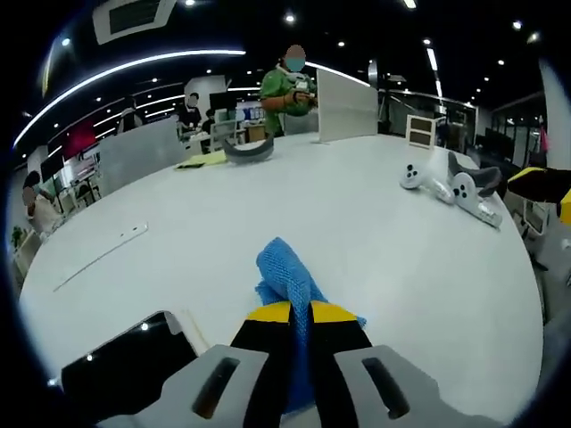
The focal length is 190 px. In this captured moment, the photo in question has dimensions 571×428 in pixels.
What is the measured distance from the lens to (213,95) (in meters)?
2.895

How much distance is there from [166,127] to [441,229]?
3.622 ft

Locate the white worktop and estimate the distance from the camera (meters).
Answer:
(357, 223), 0.241 meters

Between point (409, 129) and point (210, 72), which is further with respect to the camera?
point (210, 72)

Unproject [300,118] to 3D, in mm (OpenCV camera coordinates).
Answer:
(28, -748, 1273)

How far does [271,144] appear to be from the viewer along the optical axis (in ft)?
1.854

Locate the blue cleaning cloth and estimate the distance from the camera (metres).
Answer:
(284, 275), 0.119 metres

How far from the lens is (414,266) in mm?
166

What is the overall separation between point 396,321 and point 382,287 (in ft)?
0.122

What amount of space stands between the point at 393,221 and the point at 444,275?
0.364ft

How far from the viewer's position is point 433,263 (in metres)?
0.163

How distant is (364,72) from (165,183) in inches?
246.52

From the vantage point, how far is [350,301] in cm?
14.2

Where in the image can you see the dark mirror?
(125, 357)

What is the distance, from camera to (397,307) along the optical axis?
5.11 inches

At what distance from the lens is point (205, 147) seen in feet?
8.283

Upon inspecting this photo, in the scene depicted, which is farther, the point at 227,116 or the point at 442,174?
the point at 227,116

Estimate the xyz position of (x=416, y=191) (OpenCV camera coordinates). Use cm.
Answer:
(24.3, -5.5, 32.6)

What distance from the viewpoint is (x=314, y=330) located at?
7.2 centimetres

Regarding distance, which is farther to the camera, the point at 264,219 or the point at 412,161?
the point at 412,161
